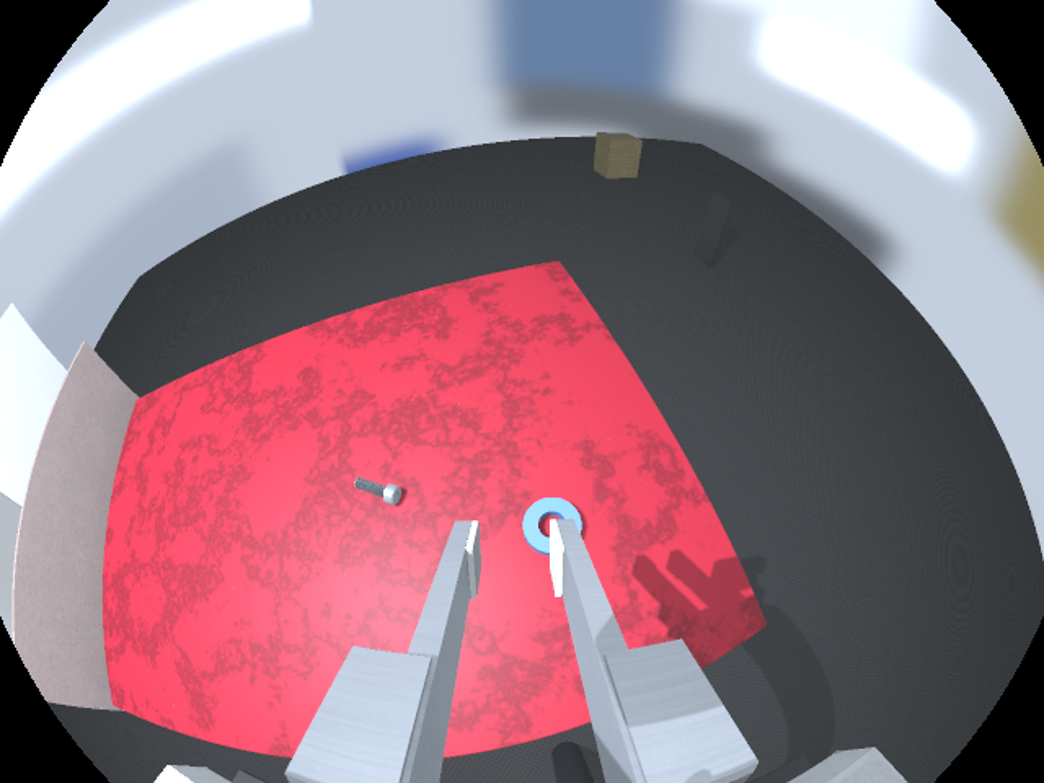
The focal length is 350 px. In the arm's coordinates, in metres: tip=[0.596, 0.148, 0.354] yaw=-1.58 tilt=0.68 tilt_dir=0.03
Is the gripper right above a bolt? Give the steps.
Bolt: pixel (379, 490)
Going straight down, the gripper lands at: (524, 588)
Offset right in the image ≈ -0.176 m
Offset up in the image ≈ 0.112 m
Image right, in the arm's axes = (cos(yaw), sin(yaw)) = (cos(-1.58), sin(-1.58)) = (-0.009, -1.000)
Image up, in the arm's axes = (-sin(yaw), cos(yaw)) = (1.000, -0.009)
Move = offset right × image right + offset up × image up = -0.176 × (-0.009, -1.000) + 0.112 × (1.000, -0.009) = (0.114, 0.175) m
New position = tip + move = (0.596, 0.148) + (0.114, 0.175) = (0.710, 0.323) m
Length of the move = √(0.114² + 0.175²) = 0.209 m
Lined up (within 0.02 m)? 0.209 ≥ 0.02, so no
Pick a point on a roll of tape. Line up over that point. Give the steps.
Roll of tape: pixel (542, 513)
Going straight down, the gripper lands at: (524, 588)
Offset right in the image ≈ 0.023 m
Offset up in the image ≈ 0.085 m
Image right, in the arm's axes = (cos(yaw), sin(yaw)) = (cos(-1.58), sin(-1.58)) = (-0.009, -1.000)
Image up, in the arm's axes = (-sin(yaw), cos(yaw)) = (1.000, -0.009)
Move = offset right × image right + offset up × image up = 0.023 × (-0.009, -1.000) + 0.085 × (1.000, -0.009) = (0.085, -0.024) m
New position = tip + move = (0.596, 0.148) + (0.085, -0.024) = (0.681, 0.124) m
Length of the move = √(0.085² + (-0.024)²) = 0.088 m
Lined up already (within 0.02 m)? 0.088 ≥ 0.02, so no
